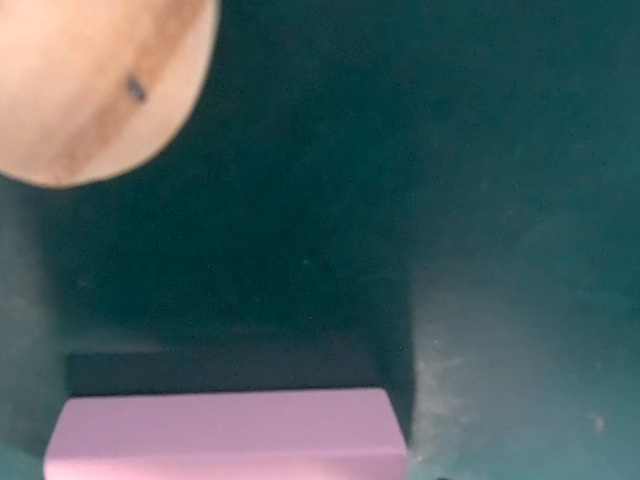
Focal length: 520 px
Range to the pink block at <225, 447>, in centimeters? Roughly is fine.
9

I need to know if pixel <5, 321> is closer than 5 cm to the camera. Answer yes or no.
no

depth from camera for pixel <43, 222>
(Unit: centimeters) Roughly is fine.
8

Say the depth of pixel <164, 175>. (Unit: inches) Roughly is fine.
3

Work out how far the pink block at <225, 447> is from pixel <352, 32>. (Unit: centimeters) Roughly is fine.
6

